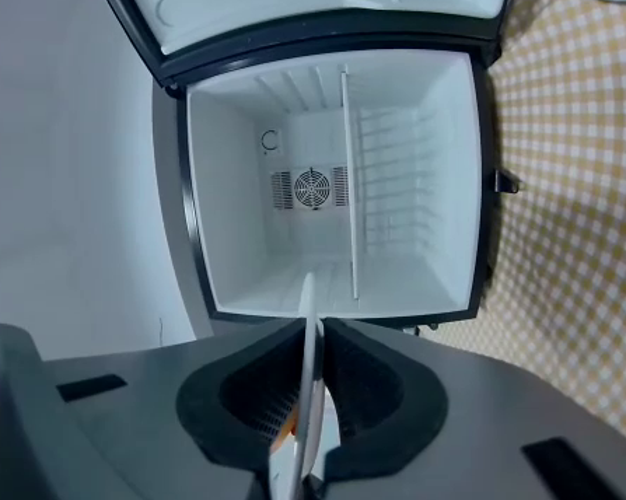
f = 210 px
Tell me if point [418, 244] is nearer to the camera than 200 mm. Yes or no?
no

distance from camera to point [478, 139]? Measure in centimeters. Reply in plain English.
Point [478, 139] lies at roughly 21.8 cm from the camera.

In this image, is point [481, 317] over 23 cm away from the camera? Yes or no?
yes

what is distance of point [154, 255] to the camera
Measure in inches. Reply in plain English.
The distance from the camera to point [154, 255] is 53.7 in.

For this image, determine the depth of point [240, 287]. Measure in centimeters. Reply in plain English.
Looking through the camera, point [240, 287] is about 40.7 cm away.

